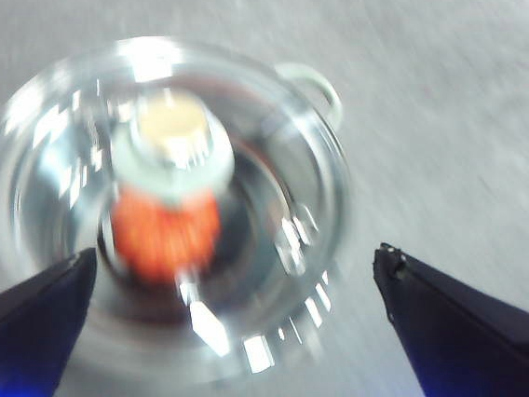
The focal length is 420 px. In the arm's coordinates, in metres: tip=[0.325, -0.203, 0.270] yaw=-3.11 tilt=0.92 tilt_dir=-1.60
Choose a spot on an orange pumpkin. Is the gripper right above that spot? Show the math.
Orange pumpkin: pixel (161, 235)
Spot straight below the gripper: (221, 340)
Offset right in the picture ≈ -0.043 m
Offset up in the picture ≈ 0.075 m
Picture right, in the arm's axes = (cos(yaw), sin(yaw)) = (cos(-3.11), sin(-3.11)) = (-1.000, -0.032)
Picture up, in the arm's axes = (-sin(yaw), cos(yaw)) = (0.032, -1.000)
Move = offset right * picture right + offset up * picture up = -0.043 * (-1.000, -0.032) + 0.075 * (0.032, -1.000) = (0.045, -0.074) m
Goal = tip + move = (0.325, -0.203) + (0.045, -0.074) = (0.370, -0.277) m
Distance to move = sqrt(0.045^2 + (-0.074)^2) = 0.087 m
Lined up (within 0.02 m)? 0.087 >= 0.02, so no
